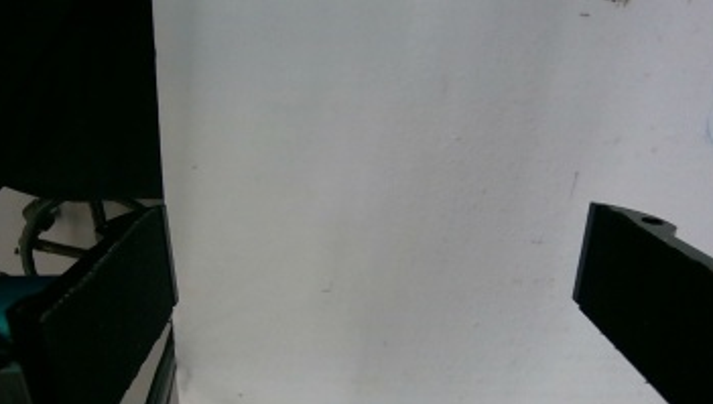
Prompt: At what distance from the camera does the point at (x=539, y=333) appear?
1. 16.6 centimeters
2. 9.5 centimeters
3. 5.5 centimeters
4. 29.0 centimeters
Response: 4. 29.0 centimeters

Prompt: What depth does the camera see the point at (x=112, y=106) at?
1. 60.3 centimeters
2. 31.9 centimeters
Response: 2. 31.9 centimeters

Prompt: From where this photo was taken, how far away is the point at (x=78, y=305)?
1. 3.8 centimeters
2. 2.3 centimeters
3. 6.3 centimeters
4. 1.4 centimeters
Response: 3. 6.3 centimeters

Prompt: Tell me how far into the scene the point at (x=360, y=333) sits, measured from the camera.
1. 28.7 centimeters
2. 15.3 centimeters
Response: 1. 28.7 centimeters

